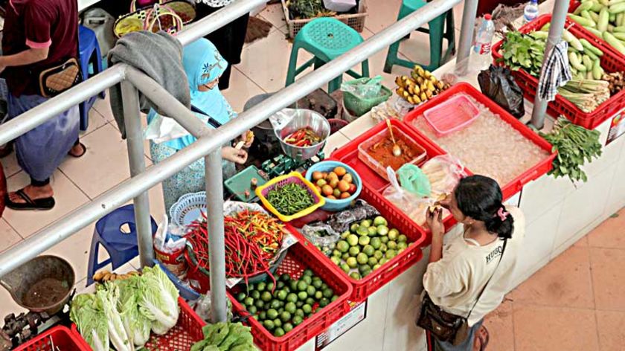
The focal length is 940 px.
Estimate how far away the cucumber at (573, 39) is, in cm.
588.7
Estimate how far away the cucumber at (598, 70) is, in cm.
575.8
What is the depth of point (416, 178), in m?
5.04
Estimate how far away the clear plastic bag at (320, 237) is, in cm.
475.8
